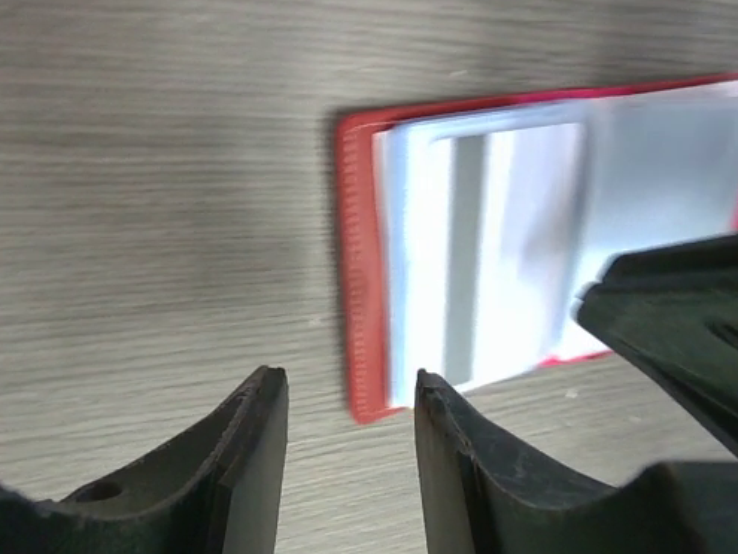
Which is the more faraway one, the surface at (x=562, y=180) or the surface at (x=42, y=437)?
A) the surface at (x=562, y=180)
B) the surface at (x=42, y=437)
A
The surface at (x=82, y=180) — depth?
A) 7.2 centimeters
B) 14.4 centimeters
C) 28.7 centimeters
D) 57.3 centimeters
B
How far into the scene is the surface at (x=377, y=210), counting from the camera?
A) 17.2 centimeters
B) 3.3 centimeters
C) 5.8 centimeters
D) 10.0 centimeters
A
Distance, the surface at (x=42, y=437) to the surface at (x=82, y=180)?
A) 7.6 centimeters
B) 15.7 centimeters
A
